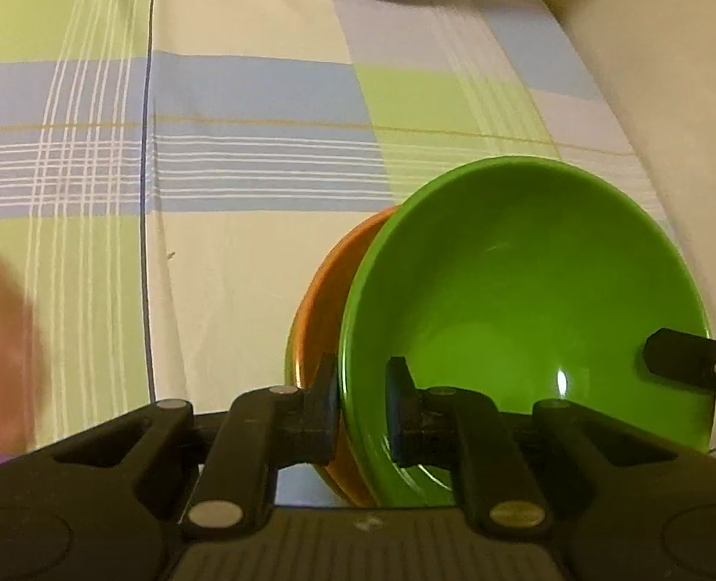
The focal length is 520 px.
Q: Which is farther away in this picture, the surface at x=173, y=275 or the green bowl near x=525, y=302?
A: The surface at x=173, y=275
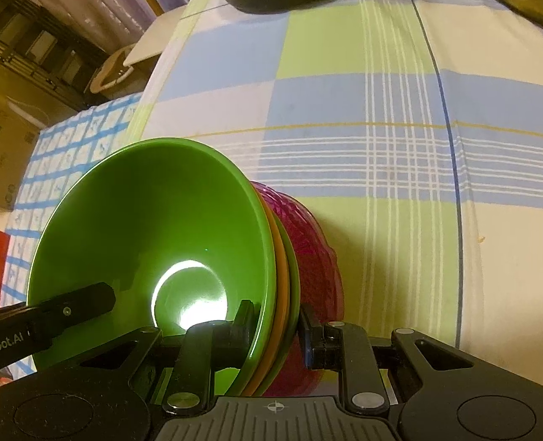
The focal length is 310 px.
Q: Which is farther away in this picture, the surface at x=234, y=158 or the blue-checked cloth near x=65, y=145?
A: The blue-checked cloth near x=65, y=145
